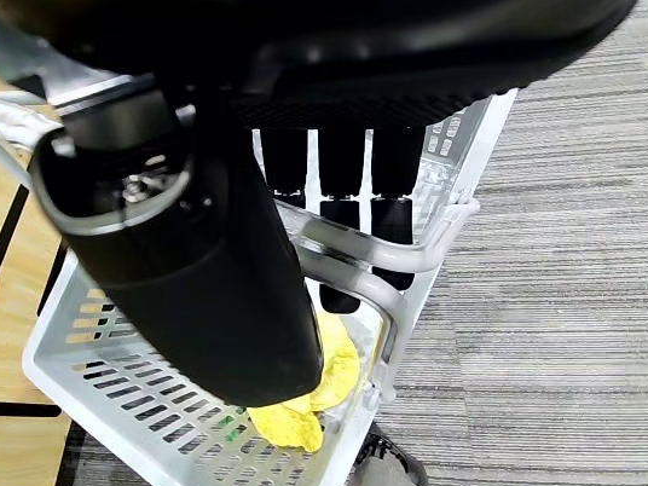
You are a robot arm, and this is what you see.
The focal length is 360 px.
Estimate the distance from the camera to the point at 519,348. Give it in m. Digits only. 0.587
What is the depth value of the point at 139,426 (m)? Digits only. 0.290
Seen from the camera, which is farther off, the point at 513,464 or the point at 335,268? point at 513,464
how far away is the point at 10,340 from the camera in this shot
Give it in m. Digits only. 0.469
